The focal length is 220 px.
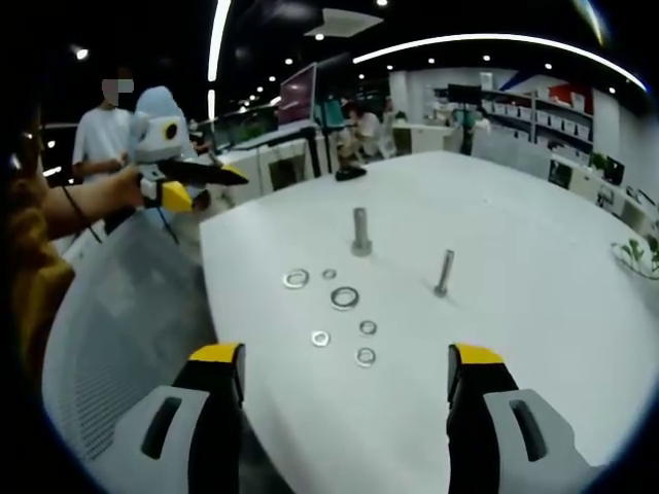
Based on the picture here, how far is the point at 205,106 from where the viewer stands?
3.301 meters

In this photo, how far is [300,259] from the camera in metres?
0.320

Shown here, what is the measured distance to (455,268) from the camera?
0.263 meters

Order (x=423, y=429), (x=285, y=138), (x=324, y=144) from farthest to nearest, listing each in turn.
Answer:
1. (x=324, y=144)
2. (x=285, y=138)
3. (x=423, y=429)

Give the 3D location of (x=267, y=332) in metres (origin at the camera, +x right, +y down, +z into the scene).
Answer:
(-0.076, 0.088, 0.216)

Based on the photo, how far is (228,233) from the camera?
17.03 inches

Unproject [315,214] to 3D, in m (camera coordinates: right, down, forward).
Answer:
(-0.045, -0.076, 0.445)

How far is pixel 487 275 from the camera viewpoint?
24.1 cm

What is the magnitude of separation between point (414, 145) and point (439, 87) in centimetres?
222.5

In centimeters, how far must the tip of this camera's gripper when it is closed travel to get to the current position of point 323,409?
7.1

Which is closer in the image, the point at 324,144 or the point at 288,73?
the point at 324,144

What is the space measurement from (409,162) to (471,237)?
570mm

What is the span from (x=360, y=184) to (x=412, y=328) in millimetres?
461

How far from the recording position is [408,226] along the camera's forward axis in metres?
0.365

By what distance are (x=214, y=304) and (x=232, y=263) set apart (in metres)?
0.091

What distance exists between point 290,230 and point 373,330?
262 millimetres

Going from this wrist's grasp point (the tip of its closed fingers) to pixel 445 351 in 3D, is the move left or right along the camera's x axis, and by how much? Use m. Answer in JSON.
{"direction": "right", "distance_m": 0.097}

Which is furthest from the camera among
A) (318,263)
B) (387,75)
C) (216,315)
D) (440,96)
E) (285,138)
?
(387,75)

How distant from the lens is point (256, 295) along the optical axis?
26.6 centimetres

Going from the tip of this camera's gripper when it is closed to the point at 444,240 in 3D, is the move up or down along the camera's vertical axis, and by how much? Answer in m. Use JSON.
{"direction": "up", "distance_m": 0.079}

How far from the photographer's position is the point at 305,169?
2243 millimetres

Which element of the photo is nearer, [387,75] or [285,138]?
[285,138]

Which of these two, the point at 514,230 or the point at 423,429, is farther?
the point at 514,230

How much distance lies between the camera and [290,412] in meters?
0.143

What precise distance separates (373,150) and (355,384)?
95.49 inches

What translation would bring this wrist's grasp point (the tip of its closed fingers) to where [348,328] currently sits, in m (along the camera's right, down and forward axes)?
(0.007, 0.017, 0.086)

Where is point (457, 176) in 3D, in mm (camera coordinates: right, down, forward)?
(386, -240, 598)
